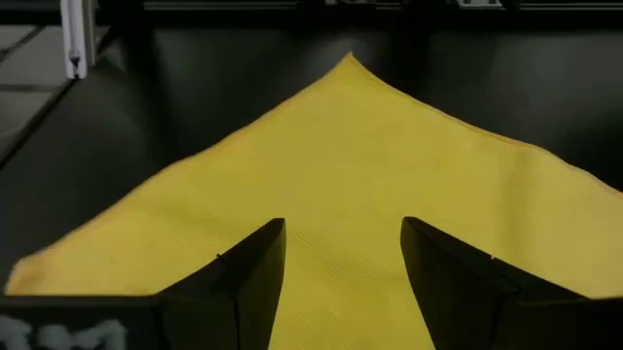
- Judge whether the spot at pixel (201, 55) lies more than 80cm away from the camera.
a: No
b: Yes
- a
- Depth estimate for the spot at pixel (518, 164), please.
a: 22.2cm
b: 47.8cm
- a
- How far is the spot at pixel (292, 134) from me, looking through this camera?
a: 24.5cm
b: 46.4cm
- a
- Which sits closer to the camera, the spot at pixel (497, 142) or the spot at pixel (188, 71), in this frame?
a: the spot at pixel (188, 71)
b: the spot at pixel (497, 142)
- b
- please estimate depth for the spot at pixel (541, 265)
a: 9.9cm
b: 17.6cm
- b
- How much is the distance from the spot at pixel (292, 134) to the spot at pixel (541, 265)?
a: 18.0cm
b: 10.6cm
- a
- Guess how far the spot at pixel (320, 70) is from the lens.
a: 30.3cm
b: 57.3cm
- a
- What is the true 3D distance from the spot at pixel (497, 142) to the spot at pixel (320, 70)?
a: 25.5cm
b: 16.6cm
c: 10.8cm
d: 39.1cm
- b
